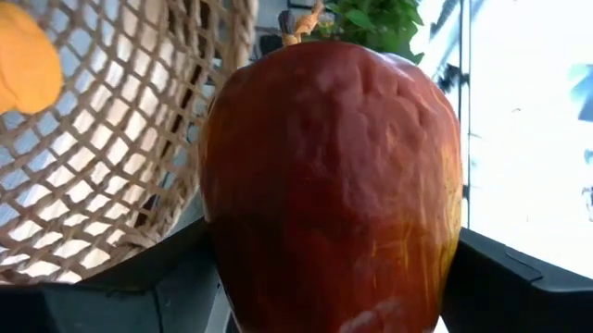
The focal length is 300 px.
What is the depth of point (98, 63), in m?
0.30
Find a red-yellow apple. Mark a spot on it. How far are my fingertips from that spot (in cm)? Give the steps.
Where the fingertips would meet: at (323, 219), depth ≈ 10.9 cm
Red-yellow apple: at (329, 186), depth ≈ 6.2 cm
Forward = object depth − fingertip depth = 6.2 − 10.9 = -4.7 cm
Right of the fingertips ≈ -0.3 cm
Down from the fingertips ≈ -1.5 cm
Total distance = √(forward² + right² + down²) = √((-4.7)² + (-0.3)² + (-1.5)²) = 4.9 cm
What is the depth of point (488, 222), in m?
2.79
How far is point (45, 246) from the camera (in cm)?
21.9
